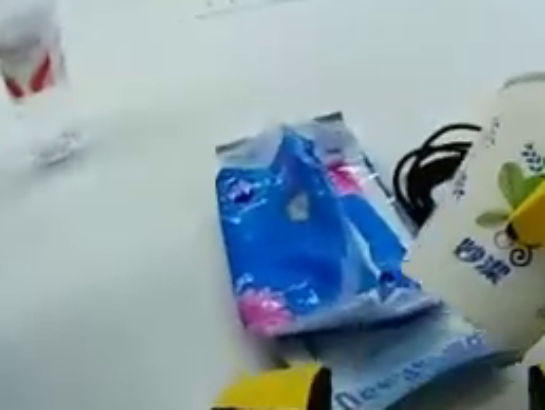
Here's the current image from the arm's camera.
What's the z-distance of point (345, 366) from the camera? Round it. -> 20 centimetres.
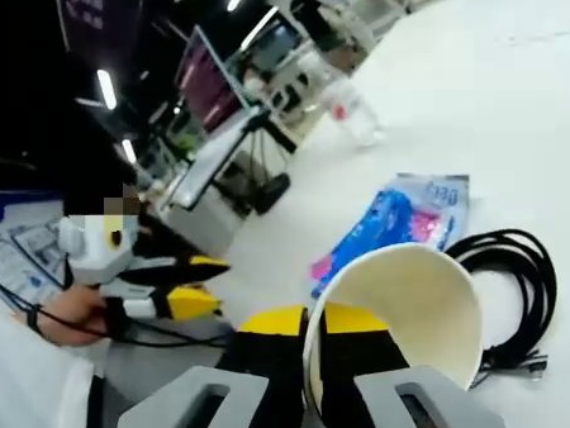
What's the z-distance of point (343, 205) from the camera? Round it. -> 36 centimetres.
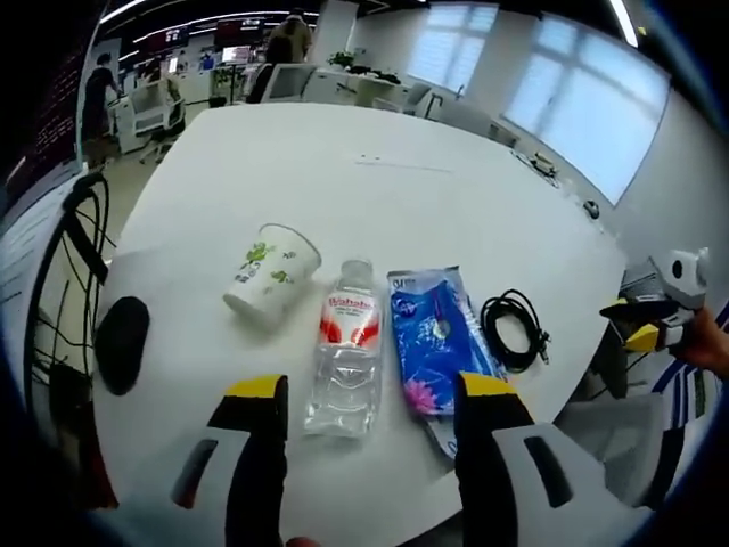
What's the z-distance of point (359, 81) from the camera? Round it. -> 260 centimetres.
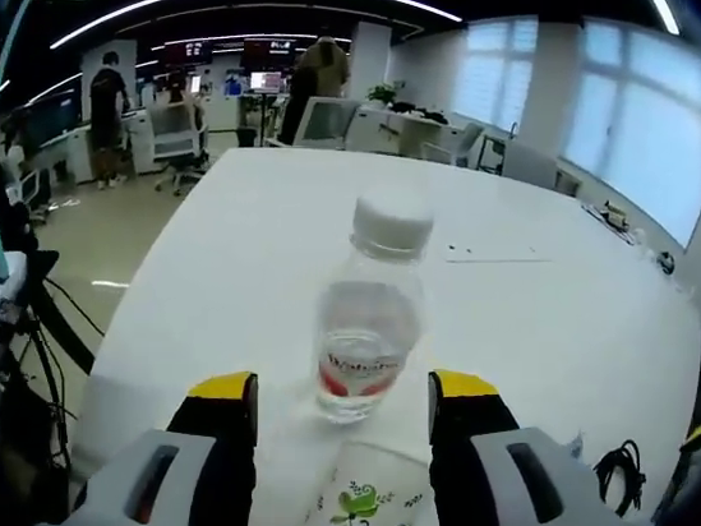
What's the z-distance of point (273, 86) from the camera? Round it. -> 259 centimetres.
